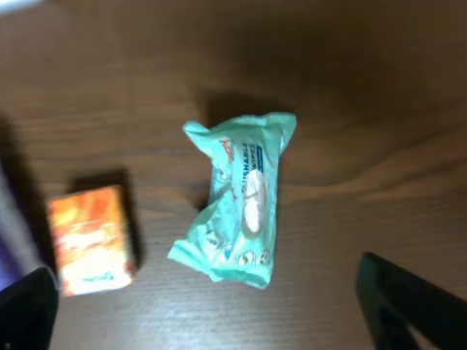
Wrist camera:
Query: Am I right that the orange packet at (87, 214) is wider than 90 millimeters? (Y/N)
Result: N
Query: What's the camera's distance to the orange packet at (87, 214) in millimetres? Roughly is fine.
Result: 225 millimeters
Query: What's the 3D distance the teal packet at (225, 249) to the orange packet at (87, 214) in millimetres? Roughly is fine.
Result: 101 millimeters
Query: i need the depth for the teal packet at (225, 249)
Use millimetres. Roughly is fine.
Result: 209 millimeters
